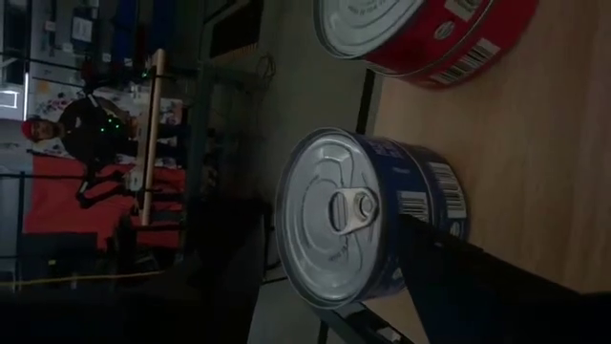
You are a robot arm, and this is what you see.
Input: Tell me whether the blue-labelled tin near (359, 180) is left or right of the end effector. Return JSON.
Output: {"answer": "right"}
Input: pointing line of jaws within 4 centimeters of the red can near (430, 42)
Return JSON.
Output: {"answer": false}
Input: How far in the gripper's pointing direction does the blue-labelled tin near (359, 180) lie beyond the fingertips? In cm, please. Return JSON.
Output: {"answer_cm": 2.4}
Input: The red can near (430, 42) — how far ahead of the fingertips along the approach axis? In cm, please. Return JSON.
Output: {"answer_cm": 3.9}
